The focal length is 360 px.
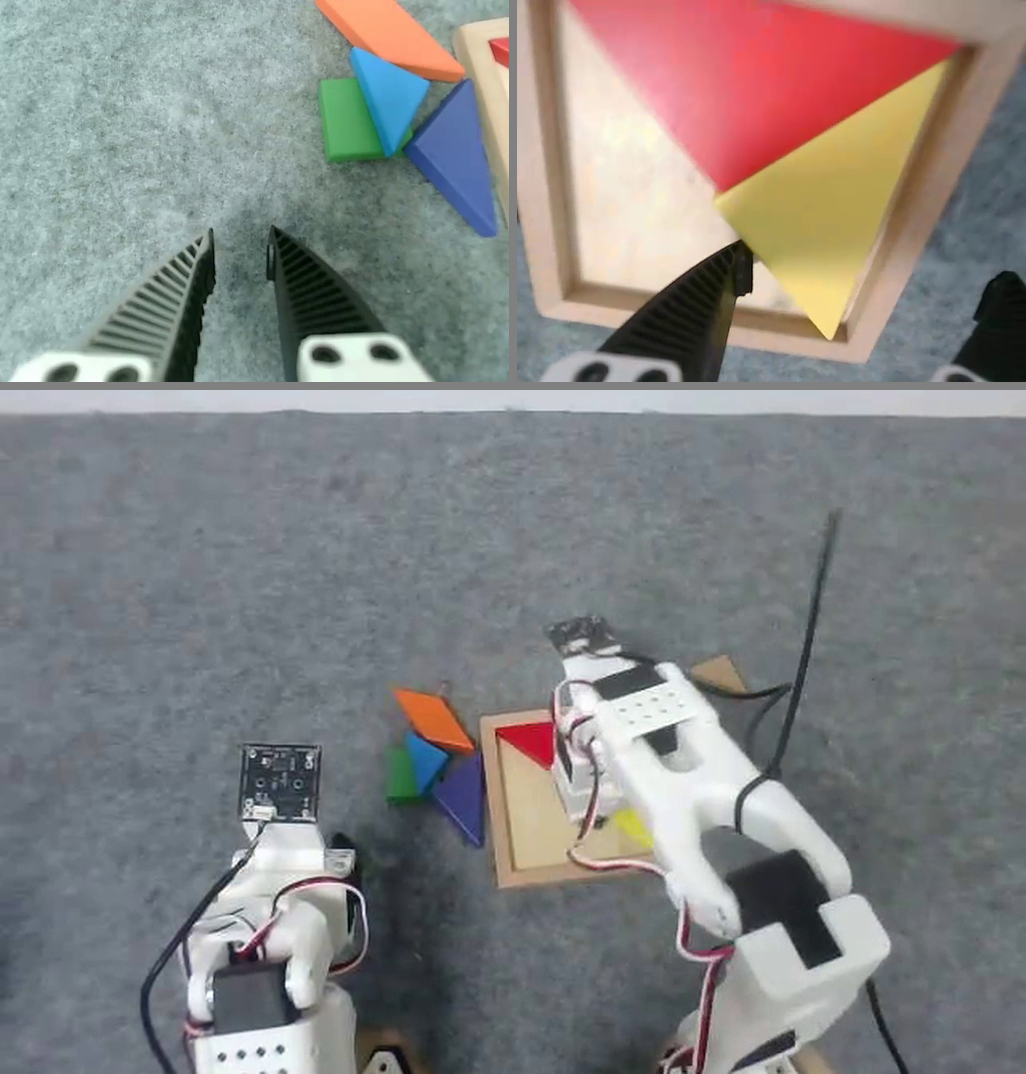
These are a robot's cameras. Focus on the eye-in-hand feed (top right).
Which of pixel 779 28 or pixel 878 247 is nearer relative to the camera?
pixel 779 28

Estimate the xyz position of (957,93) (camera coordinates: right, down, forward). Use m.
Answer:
(0.045, -0.024, 0.090)

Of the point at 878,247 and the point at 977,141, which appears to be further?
the point at 878,247

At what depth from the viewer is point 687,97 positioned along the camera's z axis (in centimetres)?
8.8

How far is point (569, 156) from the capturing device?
104 mm

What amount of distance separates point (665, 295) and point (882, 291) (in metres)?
0.068

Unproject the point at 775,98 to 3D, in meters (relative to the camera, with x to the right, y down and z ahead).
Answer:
(-0.001, -0.023, 0.088)

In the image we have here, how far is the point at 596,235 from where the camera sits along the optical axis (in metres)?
0.118

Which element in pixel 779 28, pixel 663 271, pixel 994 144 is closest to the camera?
pixel 779 28

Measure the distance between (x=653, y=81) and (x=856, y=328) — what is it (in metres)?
0.101

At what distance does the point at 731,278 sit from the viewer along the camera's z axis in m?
0.107

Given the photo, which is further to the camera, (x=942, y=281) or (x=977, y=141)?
(x=942, y=281)

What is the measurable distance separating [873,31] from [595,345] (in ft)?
0.495

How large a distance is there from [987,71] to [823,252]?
6.5 cm

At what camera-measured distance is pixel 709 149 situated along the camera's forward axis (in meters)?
0.094

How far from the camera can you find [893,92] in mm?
89

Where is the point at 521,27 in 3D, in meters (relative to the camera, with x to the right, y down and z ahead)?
(-0.061, -0.039, 0.083)

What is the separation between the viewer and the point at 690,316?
8.9 cm

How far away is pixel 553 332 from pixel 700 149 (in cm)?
10.7

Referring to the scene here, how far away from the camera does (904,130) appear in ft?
0.309

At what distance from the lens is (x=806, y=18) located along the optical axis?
79 millimetres

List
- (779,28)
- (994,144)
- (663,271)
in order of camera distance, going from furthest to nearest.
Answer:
(663,271) > (994,144) > (779,28)

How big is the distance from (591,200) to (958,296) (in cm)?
12.9
